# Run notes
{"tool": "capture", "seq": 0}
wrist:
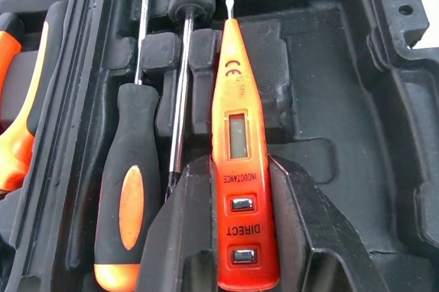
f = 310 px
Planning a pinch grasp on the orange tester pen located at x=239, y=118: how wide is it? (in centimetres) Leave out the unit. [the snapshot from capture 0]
1.6
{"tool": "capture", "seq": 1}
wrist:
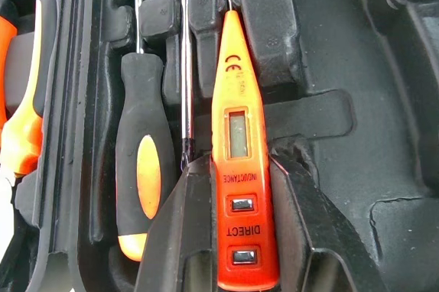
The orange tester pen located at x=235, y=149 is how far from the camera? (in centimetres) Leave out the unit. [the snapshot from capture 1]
9.2
